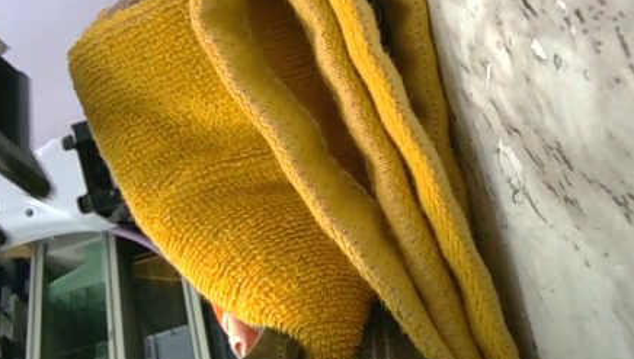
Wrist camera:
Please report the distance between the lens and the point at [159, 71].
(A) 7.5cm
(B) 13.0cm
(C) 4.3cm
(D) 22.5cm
(B)
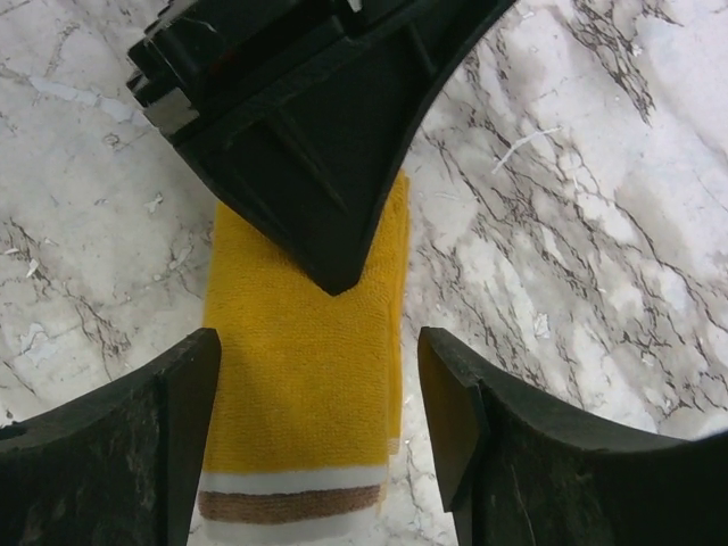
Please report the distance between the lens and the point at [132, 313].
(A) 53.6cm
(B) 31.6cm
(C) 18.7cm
(C)
